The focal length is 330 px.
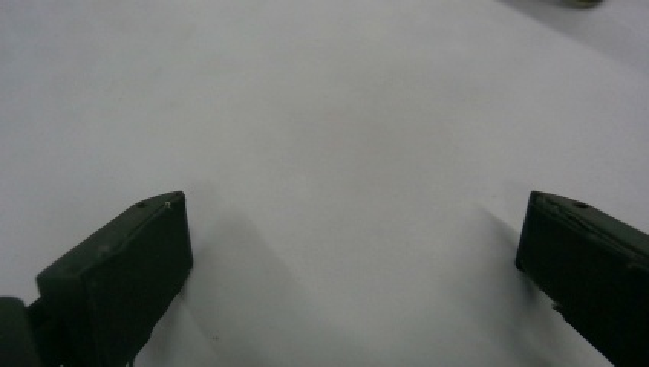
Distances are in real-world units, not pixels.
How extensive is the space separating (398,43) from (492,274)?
0.093 metres

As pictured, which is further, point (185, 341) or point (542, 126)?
point (542, 126)

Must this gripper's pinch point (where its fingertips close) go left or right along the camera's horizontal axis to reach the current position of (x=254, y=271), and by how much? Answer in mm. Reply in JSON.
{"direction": "left", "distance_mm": 29}

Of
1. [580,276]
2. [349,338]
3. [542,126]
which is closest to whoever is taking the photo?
[580,276]

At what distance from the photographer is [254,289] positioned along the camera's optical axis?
0.093 meters

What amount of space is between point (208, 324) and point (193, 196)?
0.127 ft

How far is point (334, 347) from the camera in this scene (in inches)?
3.41

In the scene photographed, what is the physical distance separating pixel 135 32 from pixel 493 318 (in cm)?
16.5

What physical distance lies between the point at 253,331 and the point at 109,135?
0.083m

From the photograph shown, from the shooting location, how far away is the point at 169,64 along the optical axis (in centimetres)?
12.8

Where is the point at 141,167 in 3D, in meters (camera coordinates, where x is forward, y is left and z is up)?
(0.109, 0.060, 0.006)

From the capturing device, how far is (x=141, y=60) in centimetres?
12.9

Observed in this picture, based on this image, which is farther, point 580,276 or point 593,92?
point 593,92

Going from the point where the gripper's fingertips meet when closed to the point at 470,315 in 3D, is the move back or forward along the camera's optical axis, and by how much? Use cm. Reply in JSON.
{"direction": "back", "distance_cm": 2.2}

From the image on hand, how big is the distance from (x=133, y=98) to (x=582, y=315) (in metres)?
0.146

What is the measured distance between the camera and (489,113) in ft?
0.390

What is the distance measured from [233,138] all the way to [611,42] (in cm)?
15.5

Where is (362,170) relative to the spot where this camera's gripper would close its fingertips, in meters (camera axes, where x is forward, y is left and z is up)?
(-0.003, -0.004, 0.013)

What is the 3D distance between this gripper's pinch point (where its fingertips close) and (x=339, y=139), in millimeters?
24

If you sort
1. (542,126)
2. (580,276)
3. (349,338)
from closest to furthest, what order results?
1. (580,276)
2. (349,338)
3. (542,126)

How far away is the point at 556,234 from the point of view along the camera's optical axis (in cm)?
7.2

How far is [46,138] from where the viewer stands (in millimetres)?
114

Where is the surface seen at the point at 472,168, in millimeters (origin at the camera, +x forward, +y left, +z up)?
(109, -49, 5)

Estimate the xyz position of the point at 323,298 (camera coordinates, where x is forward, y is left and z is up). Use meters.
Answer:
(0.092, 0.000, -0.032)

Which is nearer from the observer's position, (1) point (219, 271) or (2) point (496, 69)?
(1) point (219, 271)

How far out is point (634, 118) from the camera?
0.118 metres

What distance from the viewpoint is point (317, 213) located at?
0.103 m
